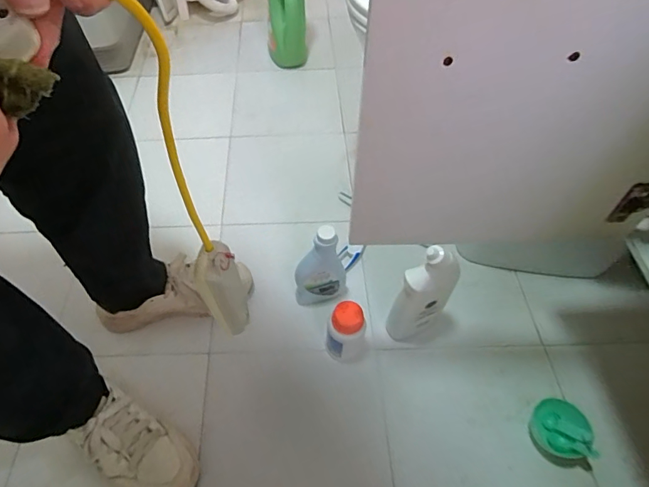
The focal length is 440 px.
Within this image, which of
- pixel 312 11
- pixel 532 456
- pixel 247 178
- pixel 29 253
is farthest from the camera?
pixel 312 11

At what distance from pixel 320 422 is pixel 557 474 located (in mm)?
379

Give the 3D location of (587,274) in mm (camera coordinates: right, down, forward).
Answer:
(527, 63, 933)

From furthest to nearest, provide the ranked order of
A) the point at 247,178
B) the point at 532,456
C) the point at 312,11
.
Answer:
the point at 312,11 → the point at 247,178 → the point at 532,456

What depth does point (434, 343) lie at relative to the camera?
33.50 inches

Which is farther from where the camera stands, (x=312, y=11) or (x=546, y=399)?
(x=312, y=11)

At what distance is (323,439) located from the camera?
0.750m

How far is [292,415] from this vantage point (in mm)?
769

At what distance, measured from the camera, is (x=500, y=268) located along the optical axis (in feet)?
3.106

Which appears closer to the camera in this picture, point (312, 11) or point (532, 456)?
point (532, 456)

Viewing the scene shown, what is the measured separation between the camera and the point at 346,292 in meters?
0.901

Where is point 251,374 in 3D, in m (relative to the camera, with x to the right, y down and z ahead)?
(-0.136, 0.243, 0.796)

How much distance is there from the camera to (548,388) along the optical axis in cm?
79.8

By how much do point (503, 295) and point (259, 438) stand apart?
54.0 centimetres

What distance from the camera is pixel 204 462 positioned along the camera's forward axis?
2.275ft

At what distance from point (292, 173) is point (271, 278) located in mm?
330

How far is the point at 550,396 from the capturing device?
78.7 cm

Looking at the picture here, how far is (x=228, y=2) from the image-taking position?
5.237ft

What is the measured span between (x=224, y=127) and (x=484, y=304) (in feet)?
2.628

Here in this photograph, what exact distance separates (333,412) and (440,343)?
0.242 m

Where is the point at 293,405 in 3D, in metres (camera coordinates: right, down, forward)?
(-0.058, 0.290, 0.779)

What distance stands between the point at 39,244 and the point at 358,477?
2.487 ft

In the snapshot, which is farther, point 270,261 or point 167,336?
point 270,261
